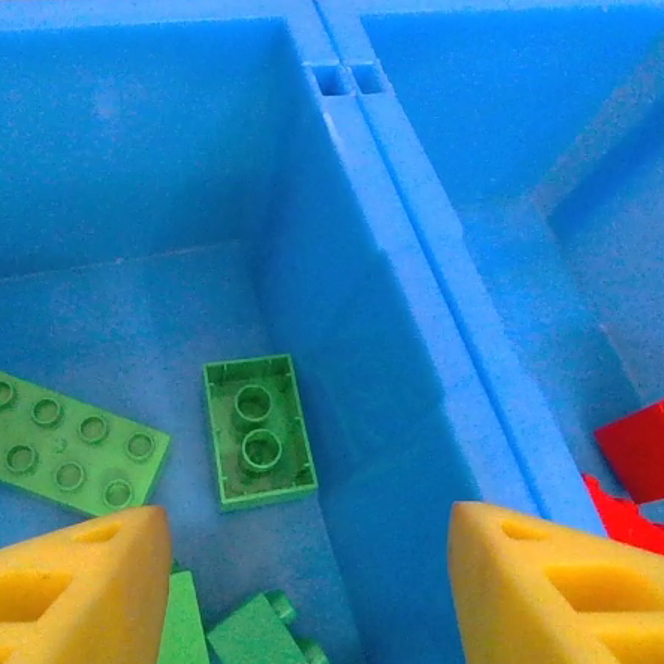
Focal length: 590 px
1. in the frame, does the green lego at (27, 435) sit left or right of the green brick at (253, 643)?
left
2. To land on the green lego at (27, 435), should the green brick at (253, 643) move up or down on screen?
up
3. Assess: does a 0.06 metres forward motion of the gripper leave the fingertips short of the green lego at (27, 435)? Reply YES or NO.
YES
